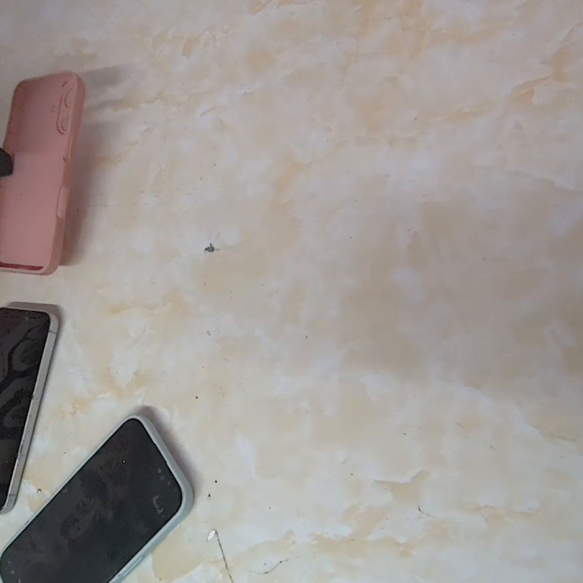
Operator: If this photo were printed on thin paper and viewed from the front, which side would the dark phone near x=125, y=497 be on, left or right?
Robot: Left.
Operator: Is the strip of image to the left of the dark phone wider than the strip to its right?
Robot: No.
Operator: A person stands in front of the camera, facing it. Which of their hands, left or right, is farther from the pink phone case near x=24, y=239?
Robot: Left.
